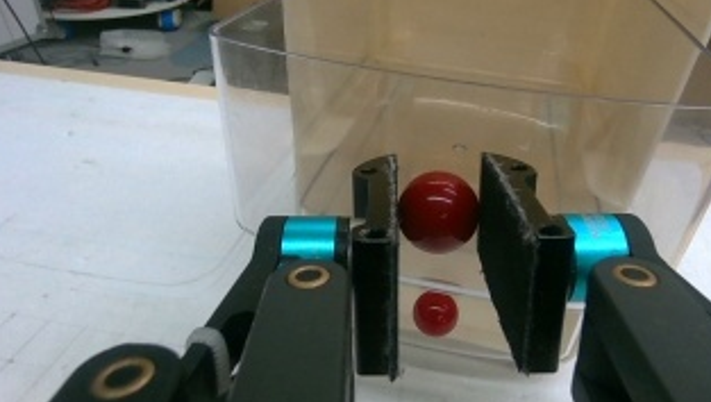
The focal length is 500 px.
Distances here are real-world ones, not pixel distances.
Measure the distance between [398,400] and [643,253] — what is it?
0.16m

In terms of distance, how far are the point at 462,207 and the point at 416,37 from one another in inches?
8.22

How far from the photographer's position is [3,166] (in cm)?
36.3

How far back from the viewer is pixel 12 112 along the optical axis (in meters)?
0.43

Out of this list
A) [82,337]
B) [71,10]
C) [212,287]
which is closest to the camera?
[82,337]

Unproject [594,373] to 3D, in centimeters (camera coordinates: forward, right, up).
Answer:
(7.2, 3.5, -2.6)

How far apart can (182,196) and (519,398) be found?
239 mm

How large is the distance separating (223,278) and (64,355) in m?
0.08

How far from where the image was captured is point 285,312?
0.206 ft

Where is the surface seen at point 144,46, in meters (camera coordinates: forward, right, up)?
(2.214, -0.930, 0.686)

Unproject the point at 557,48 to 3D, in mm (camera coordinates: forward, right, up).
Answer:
(274, 117, 88)

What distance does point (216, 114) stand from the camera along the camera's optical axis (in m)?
0.44

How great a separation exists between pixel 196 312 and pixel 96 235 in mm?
95

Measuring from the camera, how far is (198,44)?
2366mm

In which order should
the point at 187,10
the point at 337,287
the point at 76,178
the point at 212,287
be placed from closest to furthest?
the point at 337,287 → the point at 212,287 → the point at 76,178 → the point at 187,10

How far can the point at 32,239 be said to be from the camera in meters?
0.30

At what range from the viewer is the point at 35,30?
7.188 ft

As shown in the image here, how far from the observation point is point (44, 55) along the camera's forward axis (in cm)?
216.7

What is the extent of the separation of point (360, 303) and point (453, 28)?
0.798 ft

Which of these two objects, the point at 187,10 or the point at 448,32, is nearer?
the point at 448,32

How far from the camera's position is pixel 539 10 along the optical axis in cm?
26.8

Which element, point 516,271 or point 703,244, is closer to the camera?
point 516,271

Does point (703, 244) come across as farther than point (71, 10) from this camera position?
No
